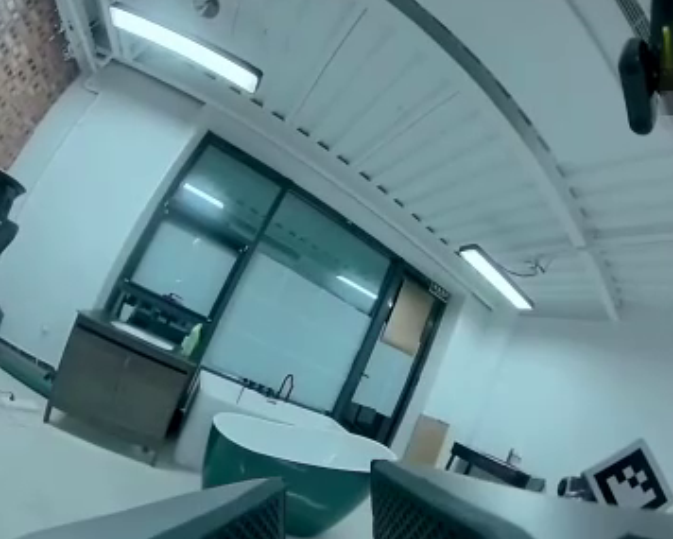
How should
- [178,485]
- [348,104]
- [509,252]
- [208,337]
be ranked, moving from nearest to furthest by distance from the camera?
[178,485] < [348,104] < [208,337] < [509,252]

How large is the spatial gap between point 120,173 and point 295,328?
2150mm

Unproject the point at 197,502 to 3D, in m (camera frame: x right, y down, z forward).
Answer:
(-0.047, 0.075, 0.068)

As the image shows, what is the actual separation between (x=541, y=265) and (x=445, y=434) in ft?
7.765

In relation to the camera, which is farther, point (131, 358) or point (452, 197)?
point (452, 197)

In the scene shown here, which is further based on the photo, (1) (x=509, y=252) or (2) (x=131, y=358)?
(1) (x=509, y=252)

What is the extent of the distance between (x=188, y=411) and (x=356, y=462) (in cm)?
130.2

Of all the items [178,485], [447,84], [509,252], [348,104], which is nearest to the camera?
[178,485]

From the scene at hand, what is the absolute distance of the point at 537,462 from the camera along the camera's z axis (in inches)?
88.62

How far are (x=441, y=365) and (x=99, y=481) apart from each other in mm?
3459

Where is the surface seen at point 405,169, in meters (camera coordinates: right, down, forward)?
(0.613, -0.912, 2.551)

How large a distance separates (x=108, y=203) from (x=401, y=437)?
12.810 feet

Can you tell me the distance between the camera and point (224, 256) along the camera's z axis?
2.645 metres

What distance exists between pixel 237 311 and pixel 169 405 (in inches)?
49.78

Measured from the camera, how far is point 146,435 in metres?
1.363

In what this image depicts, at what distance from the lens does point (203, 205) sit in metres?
2.643

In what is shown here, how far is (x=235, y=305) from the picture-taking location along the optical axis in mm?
2648

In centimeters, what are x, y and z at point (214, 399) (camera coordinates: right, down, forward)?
(-84.0, 86.5, 171.0)

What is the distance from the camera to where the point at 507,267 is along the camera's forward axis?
3085 millimetres

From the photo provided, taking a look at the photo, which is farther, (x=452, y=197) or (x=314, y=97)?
(x=452, y=197)

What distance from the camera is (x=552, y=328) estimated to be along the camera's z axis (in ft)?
9.892

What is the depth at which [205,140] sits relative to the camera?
8.770 feet

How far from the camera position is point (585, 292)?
254.6 cm
